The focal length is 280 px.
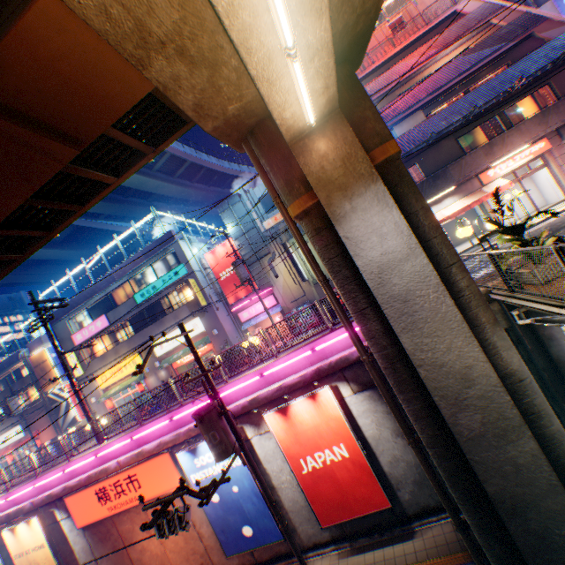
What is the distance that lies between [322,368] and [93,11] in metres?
9.93

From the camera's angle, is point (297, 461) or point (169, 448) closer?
point (297, 461)

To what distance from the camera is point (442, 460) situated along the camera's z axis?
7.31m

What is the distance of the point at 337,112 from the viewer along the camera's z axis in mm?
7070

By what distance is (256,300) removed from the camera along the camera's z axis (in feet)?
81.4

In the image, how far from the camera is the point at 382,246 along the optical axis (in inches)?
275

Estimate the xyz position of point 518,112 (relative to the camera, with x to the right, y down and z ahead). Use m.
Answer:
(15.01, -10.80, 17.95)

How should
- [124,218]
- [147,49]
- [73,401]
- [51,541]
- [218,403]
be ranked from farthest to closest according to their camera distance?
[124,218], [73,401], [51,541], [218,403], [147,49]

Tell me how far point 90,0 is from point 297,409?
10542 mm

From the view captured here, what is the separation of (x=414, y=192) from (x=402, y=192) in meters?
0.30

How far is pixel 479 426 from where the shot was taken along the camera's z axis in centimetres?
669

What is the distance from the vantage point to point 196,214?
47594mm

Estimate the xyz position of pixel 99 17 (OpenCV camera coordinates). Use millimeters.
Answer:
(-2281, -3303, 3518)

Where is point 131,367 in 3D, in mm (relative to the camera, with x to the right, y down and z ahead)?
(-13784, 7756, 25719)

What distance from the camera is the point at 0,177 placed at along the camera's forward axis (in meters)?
5.81

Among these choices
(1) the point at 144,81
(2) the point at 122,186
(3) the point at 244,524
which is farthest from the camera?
(2) the point at 122,186

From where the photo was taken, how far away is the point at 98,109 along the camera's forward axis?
5.52 meters

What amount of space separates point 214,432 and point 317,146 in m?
8.65

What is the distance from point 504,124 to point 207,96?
21.0 m

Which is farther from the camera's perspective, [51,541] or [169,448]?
[51,541]

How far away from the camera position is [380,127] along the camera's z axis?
7207mm

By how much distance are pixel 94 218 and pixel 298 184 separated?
39.3 m

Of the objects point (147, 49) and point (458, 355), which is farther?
point (458, 355)
